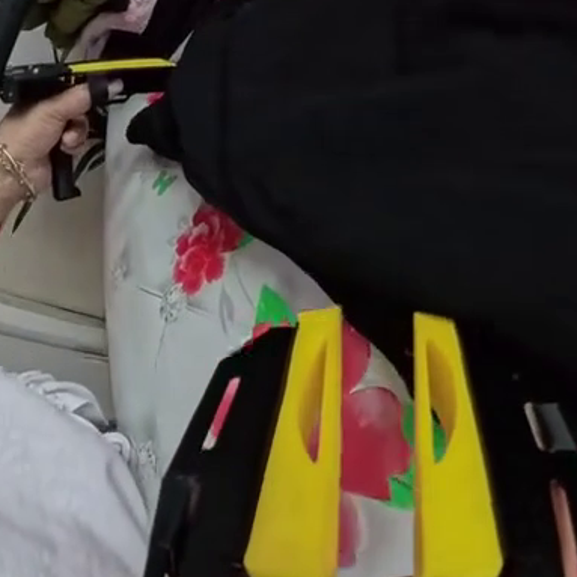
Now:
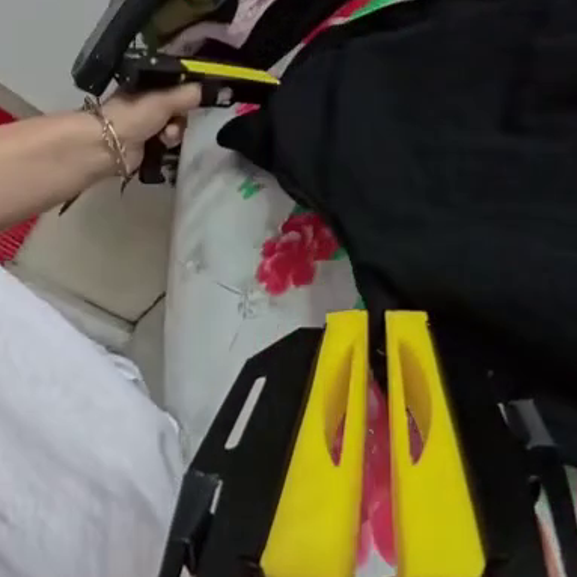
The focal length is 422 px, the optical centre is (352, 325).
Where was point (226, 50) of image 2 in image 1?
[130, 38]
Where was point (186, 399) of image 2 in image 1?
[130, 414]
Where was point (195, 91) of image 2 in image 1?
[83, 92]
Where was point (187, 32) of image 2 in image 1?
[89, 27]
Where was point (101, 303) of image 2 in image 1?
[71, 306]
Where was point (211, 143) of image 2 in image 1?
[124, 139]
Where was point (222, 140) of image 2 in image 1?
[130, 135]
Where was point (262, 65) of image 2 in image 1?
[163, 49]
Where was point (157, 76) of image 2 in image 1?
[39, 86]
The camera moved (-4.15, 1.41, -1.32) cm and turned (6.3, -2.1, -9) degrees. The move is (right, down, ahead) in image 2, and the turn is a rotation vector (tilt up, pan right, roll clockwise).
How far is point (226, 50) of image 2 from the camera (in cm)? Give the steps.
Same point in image 1: (130, 38)
Lens distortion: too large to triangulate
Depth ≈ 49.8 cm
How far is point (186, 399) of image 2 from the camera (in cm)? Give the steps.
Same point in image 1: (130, 414)
Lens distortion: too large to triangulate
Depth ≈ 29.4 cm
